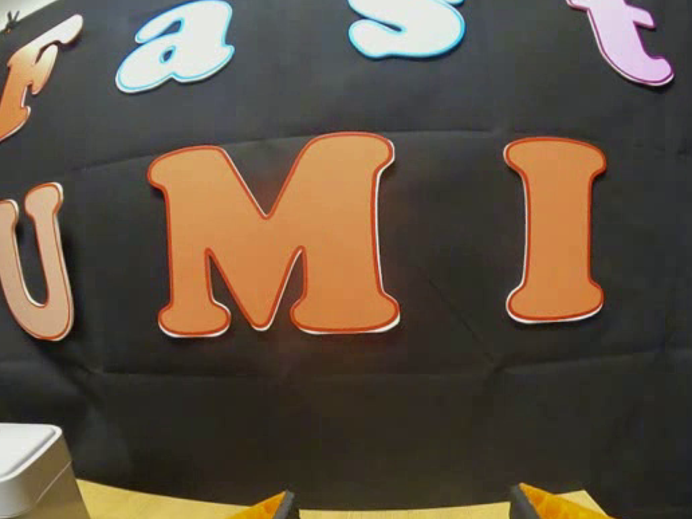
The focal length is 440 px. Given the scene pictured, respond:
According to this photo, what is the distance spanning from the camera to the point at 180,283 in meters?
0.591

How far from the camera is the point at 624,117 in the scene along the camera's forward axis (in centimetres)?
53.4

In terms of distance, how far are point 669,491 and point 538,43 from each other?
90.4cm

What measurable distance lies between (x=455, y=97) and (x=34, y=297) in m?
0.798

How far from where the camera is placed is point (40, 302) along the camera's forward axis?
2.075 feet

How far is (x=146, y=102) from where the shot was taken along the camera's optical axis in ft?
1.990

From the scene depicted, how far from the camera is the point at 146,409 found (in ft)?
2.021

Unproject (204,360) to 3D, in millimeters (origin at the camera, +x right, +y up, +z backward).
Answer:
(-213, -163, -596)

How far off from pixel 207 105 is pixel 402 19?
335 millimetres

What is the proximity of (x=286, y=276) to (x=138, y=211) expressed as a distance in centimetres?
26.6

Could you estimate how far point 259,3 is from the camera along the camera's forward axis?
604 millimetres

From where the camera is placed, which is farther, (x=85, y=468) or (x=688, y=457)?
(x=85, y=468)

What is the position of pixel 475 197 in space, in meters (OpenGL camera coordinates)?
(0.172, 0.098, -0.554)

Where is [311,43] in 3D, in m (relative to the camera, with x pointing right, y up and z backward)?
(-0.060, 0.382, -0.587)

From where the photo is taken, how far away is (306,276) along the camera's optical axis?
570 millimetres

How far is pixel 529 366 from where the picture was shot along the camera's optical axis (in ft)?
1.808

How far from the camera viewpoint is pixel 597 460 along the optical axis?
0.545 m

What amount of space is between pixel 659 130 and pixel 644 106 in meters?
0.051

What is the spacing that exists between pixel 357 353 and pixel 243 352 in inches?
6.49
